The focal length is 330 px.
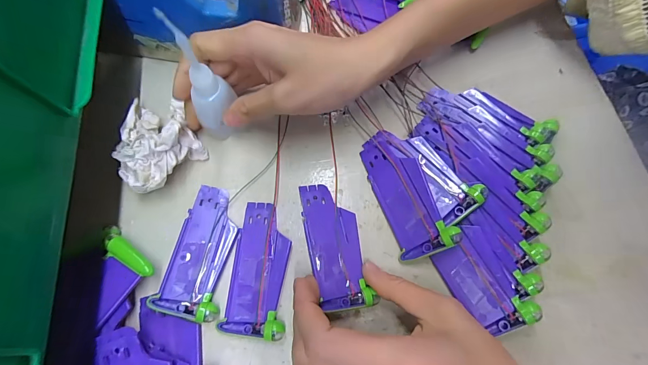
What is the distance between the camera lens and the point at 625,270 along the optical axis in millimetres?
225

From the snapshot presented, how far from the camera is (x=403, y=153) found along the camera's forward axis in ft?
0.82

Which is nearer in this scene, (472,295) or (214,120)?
(472,295)

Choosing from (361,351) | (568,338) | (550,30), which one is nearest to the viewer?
(361,351)

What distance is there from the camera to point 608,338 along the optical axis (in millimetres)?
211

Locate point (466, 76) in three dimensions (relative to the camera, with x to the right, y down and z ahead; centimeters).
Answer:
(12.5, -9.3, 28.7)

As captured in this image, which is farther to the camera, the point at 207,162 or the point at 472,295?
the point at 207,162

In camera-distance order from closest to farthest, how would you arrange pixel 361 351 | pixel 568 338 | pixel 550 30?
pixel 361 351, pixel 568 338, pixel 550 30

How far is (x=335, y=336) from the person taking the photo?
0.531 ft

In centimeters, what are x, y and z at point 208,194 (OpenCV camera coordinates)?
(-8.8, 0.9, 24.8)

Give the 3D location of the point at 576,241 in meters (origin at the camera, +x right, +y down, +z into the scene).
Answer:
(0.181, 0.042, 0.234)

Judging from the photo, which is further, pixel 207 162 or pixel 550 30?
pixel 550 30

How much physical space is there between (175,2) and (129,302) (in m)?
0.21

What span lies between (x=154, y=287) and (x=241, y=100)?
144 mm

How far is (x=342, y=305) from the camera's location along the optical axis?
8.35 inches

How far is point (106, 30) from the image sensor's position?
295 mm

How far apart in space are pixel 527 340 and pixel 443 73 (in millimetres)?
215

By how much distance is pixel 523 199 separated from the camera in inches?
8.87

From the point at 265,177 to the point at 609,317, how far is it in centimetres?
25.4

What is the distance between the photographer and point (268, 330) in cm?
20.8

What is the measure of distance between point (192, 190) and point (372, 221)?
140 millimetres

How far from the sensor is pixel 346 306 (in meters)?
0.21

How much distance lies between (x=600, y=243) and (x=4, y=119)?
1.413ft
